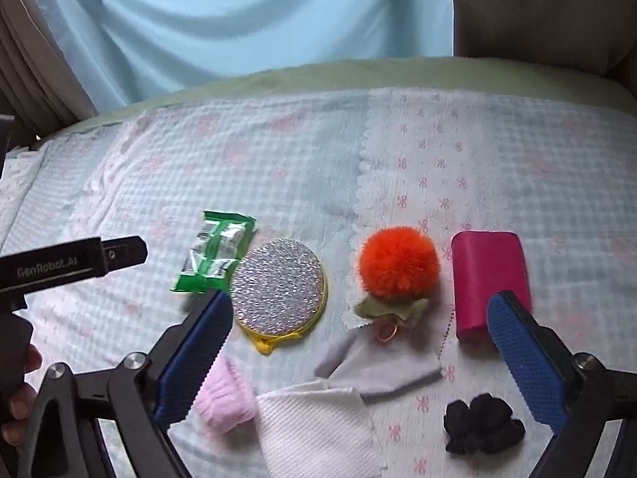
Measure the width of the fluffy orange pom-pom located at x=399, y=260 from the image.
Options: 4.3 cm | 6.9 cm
6.9 cm
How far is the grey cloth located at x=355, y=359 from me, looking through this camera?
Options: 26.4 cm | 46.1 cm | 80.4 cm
26.4 cm
